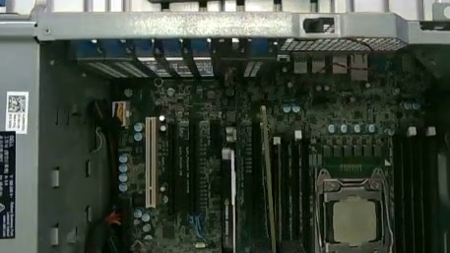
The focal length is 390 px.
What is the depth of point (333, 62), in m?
0.370
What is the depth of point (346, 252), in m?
0.385
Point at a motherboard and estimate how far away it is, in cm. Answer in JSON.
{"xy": [288, 147], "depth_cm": 38.9}
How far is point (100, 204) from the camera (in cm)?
34.9
